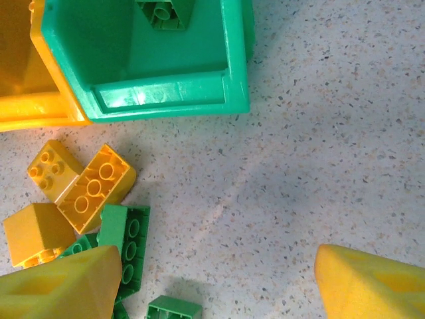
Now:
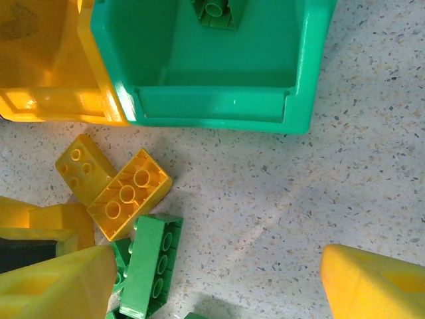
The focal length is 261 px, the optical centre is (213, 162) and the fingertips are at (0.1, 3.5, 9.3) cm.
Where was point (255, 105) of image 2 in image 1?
[199, 89]
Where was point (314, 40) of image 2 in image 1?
[232, 22]
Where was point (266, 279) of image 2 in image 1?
[230, 254]
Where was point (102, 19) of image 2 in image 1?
[51, 24]
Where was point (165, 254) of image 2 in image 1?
[133, 241]
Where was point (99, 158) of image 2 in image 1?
[69, 159]
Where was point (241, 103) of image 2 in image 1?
[187, 89]
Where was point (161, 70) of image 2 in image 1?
[120, 72]
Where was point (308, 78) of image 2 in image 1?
[236, 58]
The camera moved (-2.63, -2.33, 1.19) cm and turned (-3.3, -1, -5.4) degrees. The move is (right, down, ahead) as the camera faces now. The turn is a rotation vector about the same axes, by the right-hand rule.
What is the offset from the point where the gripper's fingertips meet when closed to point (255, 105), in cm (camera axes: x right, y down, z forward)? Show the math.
In image 1: (199, 89)
Lens distortion: small
With the camera's turn undone = (199, 89) rotated by (3.3, 1, 5.4) degrees = (211, 72)
Disparity in x = 211 − 255 = -44 px
Pixels from centre = 211 − 213 = -2 px
Depth = (focal length × move right − pixels from centre × move ahead) ÷ disparity = (261 × (-2.63) − (-2) × 1.19) ÷ (-44) = (-686.43 − (-2.38)) ÷ (-44) = -684.05 ÷ (-44) = 15.5 cm
Right of the camera = (x − centre x) × depth ÷ focal length = (255 − 213) × 15.5 ÷ 261 = 2.5 cm
Down from the camera = (y − centre y) × depth ÷ focal length = (105 − 162) × 15.5 ÷ 261 = -3.4 cm
Offset = (right, down, depth) − fingertips = (2.5, -3.4, 15.5) − (0.1, 3.5, 9.3) = (2.4, -6.9, 6.2) cm
Between the fingers? no
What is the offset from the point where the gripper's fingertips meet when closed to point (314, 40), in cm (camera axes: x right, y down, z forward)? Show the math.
In image 1: (232, 22)
Lens distortion: small
With the camera's turn undone = (232, 22) rotated by (3.3, 1, 5.4) degrees = (252, 4)
Disparity in x = 252 − 314 = -62 px
Pixels from centre = 252 − 213 = 39 px
Depth = (focal length × move right − pixels from centre × move ahead) ÷ disparity = (261 × (-2.63) − 39 × 1.19) ÷ (-62) = (-686.43 − 46.41) ÷ (-62) = -732.84 ÷ (-62) = 11.8 cm
Right of the camera = (x − centre x) × depth ÷ focal length = (314 − 213) × 11.8 ÷ 261 = 4.6 cm
Down from the camera = (y − centre y) × depth ÷ focal length = (40 − 162) × 11.8 ÷ 261 = -5.5 cm
Offset = (right, down, depth) − fingertips = (4.6, -5.5, 11.8) − (0.1, 3.5, 9.3) = (4.5, -9.0, 2.5) cm
Between the fingers? no
